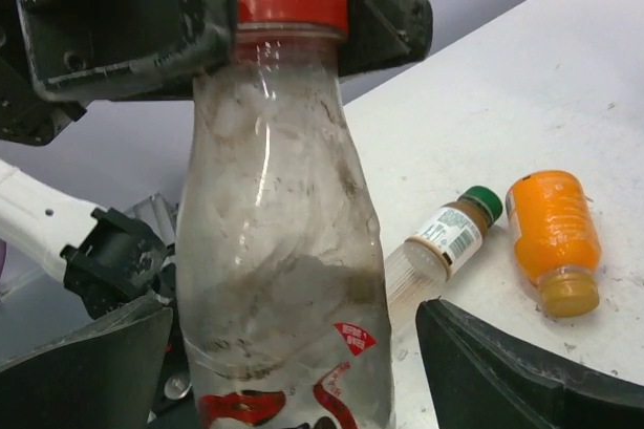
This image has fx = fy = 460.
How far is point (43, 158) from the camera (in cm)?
62.6
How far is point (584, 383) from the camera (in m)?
0.078
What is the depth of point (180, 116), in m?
0.671
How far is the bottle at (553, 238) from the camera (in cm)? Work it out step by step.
Actual size ≈ 12.3 cm
Edge pixels: (534, 173), (576, 315)
Size in the image = √((576 - 534)² + (315 - 173)²) = 148 px
Distance from the camera = focal length × actual size / size in the image = 460 × 12.3 / 148 = 38.2 cm
